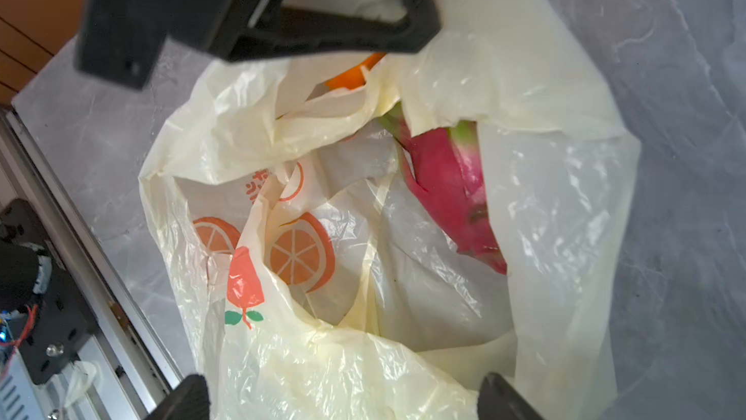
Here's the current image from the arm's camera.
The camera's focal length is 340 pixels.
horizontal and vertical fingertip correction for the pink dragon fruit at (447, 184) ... 6 cm right; 1 cm up
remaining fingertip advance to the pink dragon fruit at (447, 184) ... 11 cm
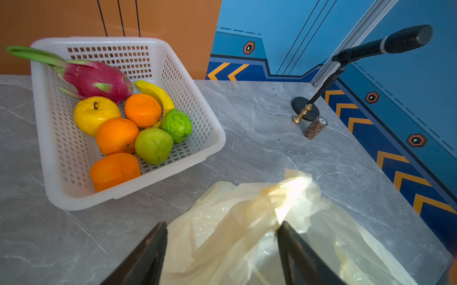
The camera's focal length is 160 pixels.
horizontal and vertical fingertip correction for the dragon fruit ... 26 cm left; 5 cm up
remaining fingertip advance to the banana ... 36 cm
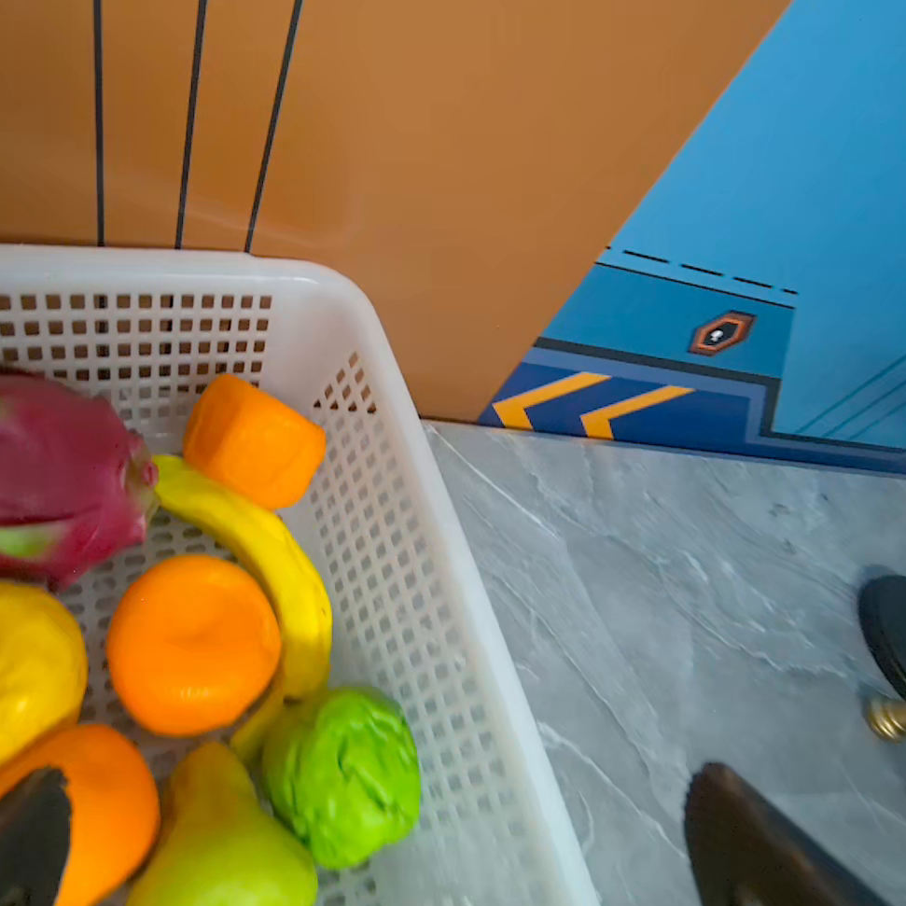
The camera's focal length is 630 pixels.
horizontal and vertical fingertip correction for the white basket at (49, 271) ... 15 cm left; 3 cm up
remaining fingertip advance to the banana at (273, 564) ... 20 cm
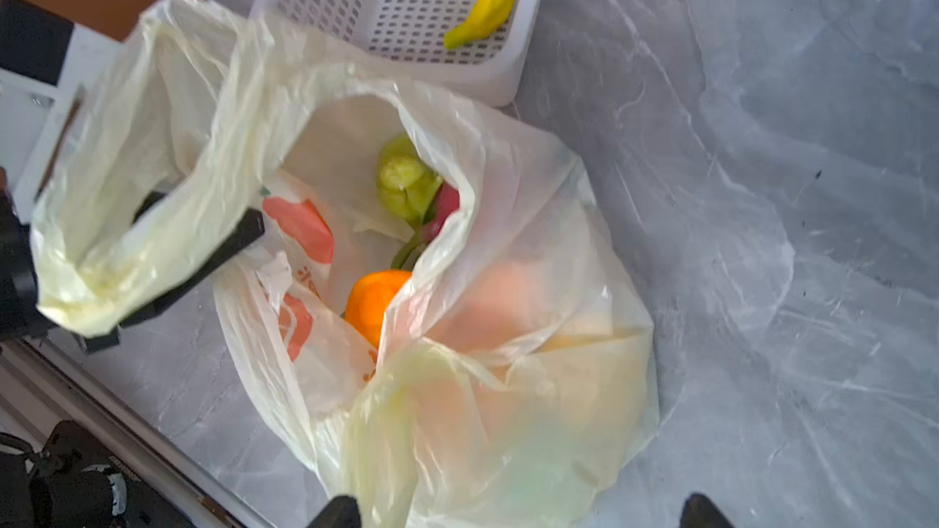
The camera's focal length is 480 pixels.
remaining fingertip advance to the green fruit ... 30 cm
